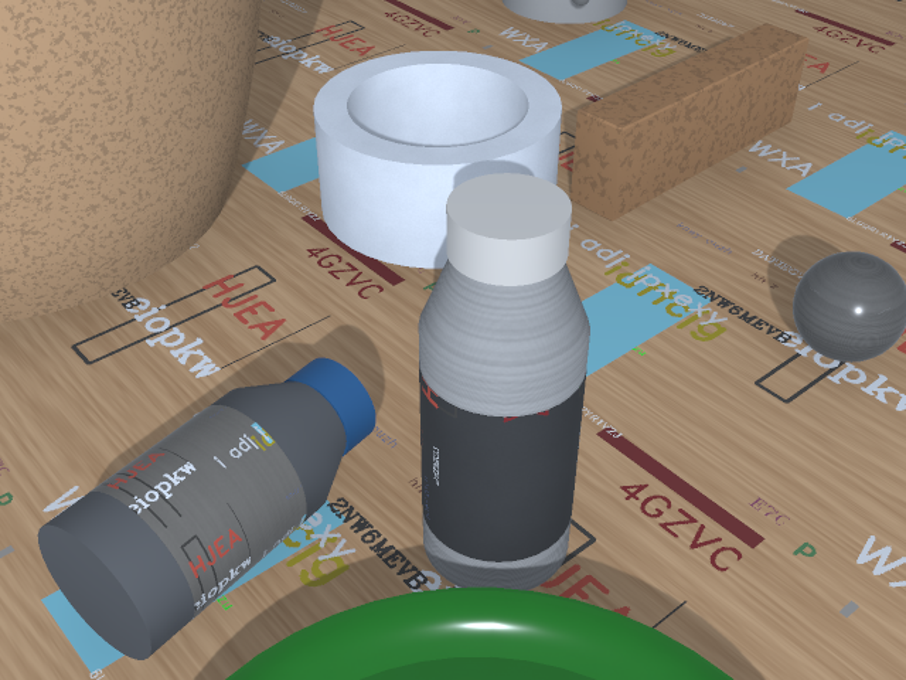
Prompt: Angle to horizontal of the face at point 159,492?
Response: 11 degrees

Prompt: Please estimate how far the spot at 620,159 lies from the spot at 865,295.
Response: 123 millimeters

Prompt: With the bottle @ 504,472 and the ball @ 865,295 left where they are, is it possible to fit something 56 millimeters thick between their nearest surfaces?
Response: yes

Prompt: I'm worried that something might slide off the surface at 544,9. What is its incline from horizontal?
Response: 87 degrees

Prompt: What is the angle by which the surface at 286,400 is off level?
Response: 27 degrees

